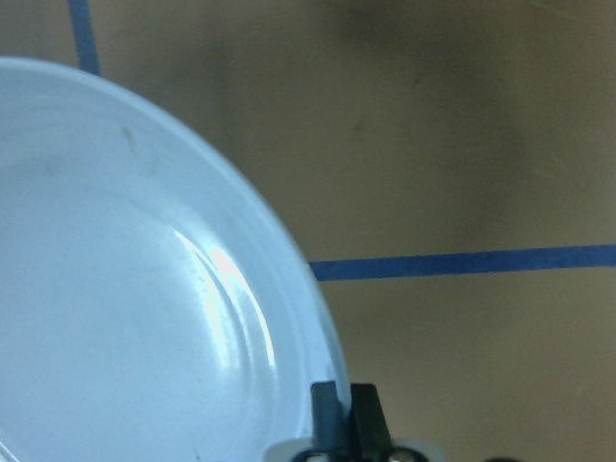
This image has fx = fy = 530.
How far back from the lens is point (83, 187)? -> 166 mm
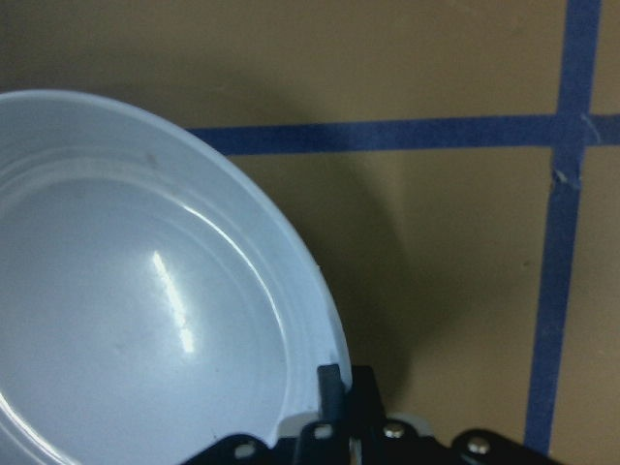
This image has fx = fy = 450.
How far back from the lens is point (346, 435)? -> 114 mm
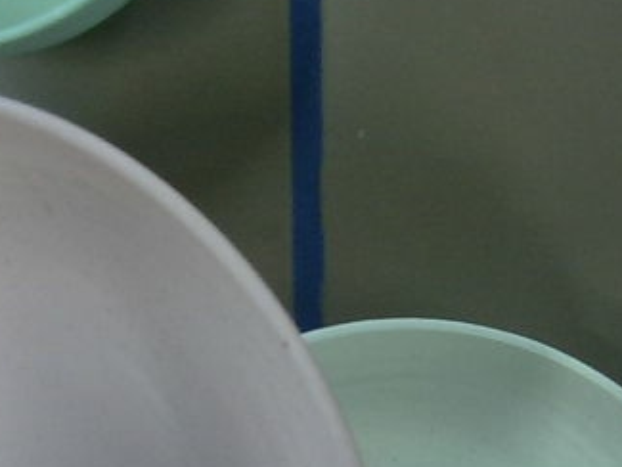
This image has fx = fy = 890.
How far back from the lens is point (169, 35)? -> 285 mm
